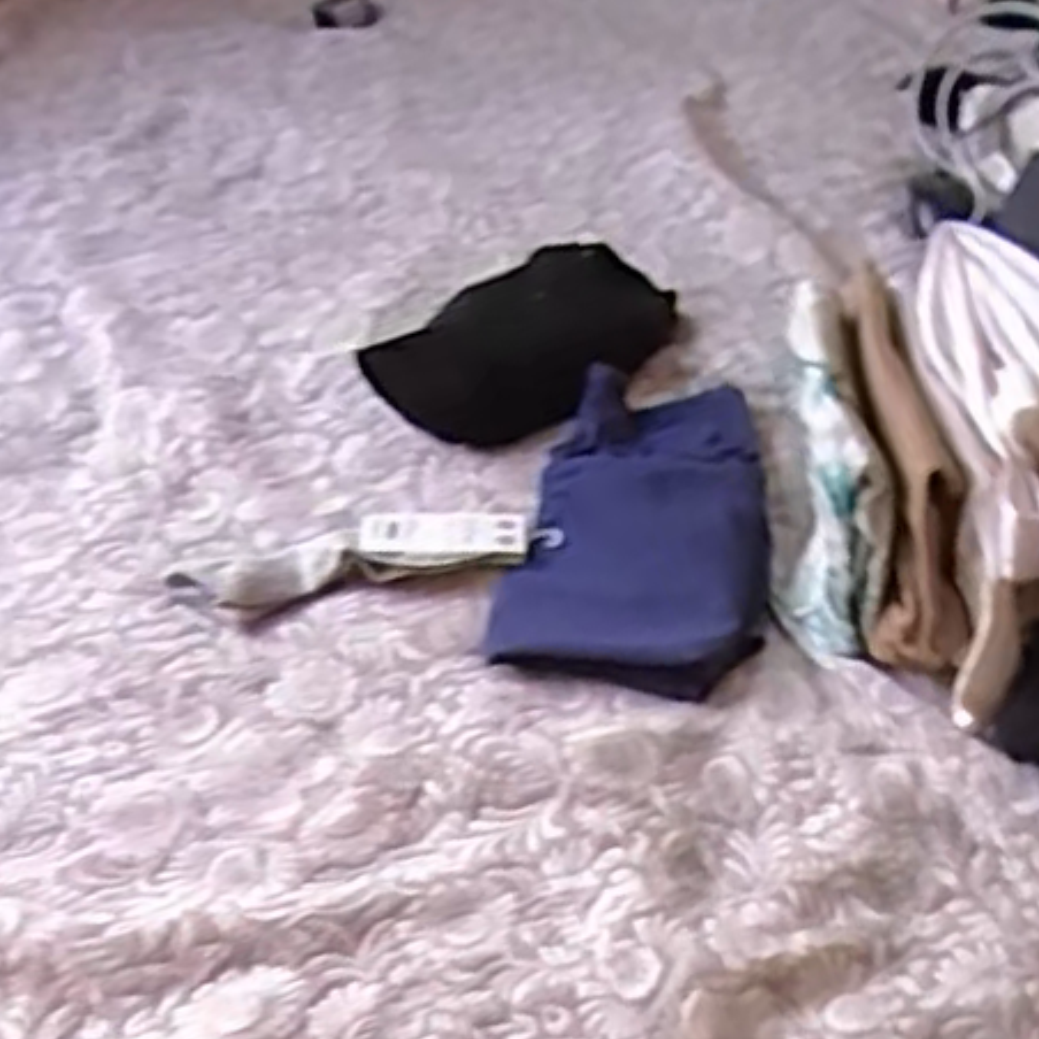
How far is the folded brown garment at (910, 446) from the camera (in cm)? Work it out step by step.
Edge pixels: (872, 266), (903, 671)
Real span ≈ 24.3 cm
Span in pixels = sqrt((903 - 872)^2 + (671 - 266)^2) = 406 px
Focal length ≈ 1360 px
Depth = focal length * real span / span in pixels = 1360 * 24.3 / 406 = 81.4 cm
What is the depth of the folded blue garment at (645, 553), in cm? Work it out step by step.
Edge pixels: (613, 370), (615, 685)
Real span ≈ 20.8 cm
Span in pixels = sqrt((615 - 613)^2 + (685 - 370)^2) = 315 px
Depth = focal length * real span / span in pixels = 1360 * 20.8 / 315 = 89.8 cm
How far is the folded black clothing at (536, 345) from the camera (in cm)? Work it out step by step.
Edge pixels: (403, 420), (647, 277)
Real span ≈ 21.1 cm
Span in pixels = sqrt((647 - 403)^2 + (420 - 277)^2) = 283 px
Depth = focal length * real span / span in pixels = 1360 * 21.1 / 283 = 101.4 cm
